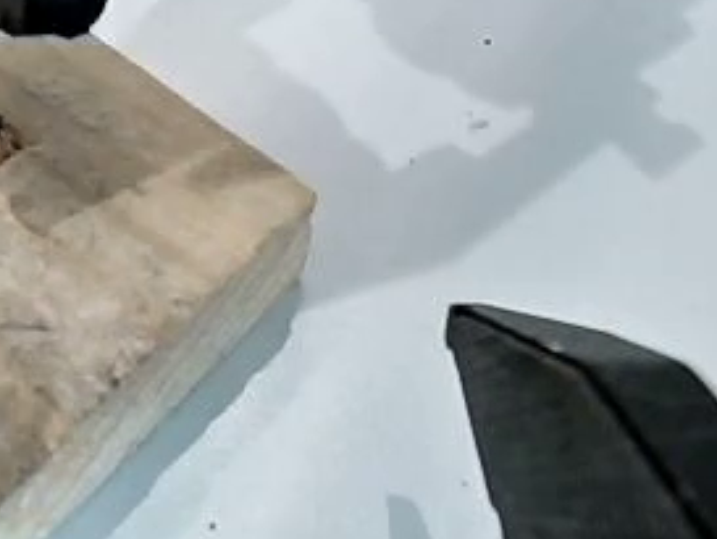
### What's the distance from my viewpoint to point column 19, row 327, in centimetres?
Point column 19, row 327 sits about 9.2 cm away.

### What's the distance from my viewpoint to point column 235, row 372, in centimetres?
Point column 235, row 372 sits about 12.6 cm away.

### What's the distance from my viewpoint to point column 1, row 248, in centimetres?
Point column 1, row 248 sits about 9.7 cm away.

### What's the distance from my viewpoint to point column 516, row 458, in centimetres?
Point column 516, row 458 sits about 8.8 cm away.

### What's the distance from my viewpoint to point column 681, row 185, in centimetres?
Point column 681, row 185 sits about 16.1 cm away.

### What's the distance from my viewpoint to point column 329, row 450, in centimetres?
Point column 329, row 450 sits about 12.1 cm away.

